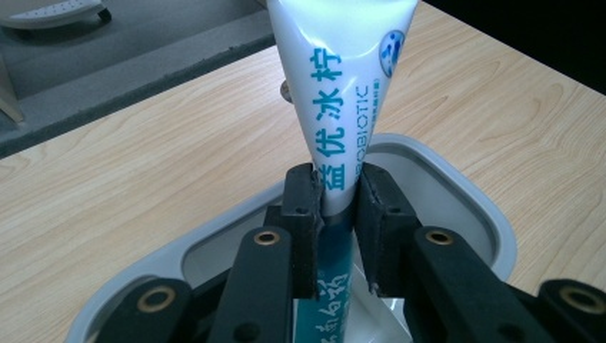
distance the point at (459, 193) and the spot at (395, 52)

About 7.7 cm.

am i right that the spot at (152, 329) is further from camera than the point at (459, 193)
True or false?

False.

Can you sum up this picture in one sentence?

A black gripper is holding a white and teal tube with Chinese lettering above a grey tray on a wood-grain surface.

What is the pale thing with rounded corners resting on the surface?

A grey plastic tray

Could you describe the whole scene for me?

Two black gripper jaws pinch a white and teal tube printed with Chinese characters and the word "PROBIOTIC". Below it, a grey tray with rounded corners sits on a light wood-grain surface. A grey area lies beyond the surface at the upper left, and the upper right corner is dark.

